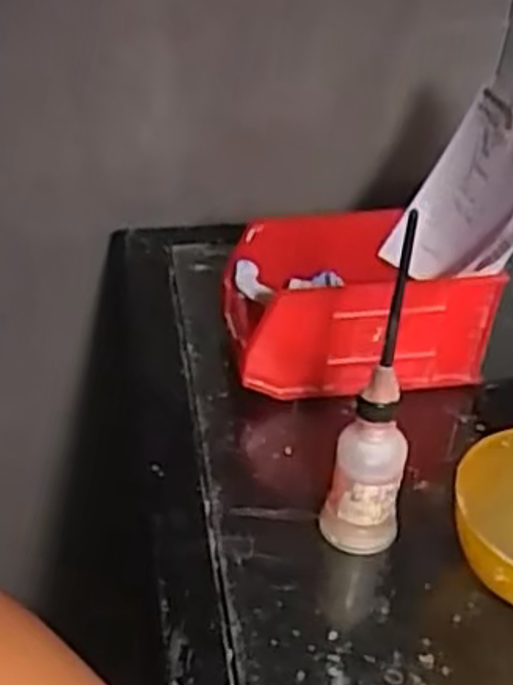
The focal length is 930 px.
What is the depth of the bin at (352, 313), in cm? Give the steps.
Opposite edges: (222, 300), (508, 279)
True span: about 20.0 cm
Span in pixels = sqrt((508 - 222)^2 + (300 - 279)^2) = 287 px
Distance from the camera = focal length * true span / span in pixels = 930 * 20.0 / 287 = 64.8 cm
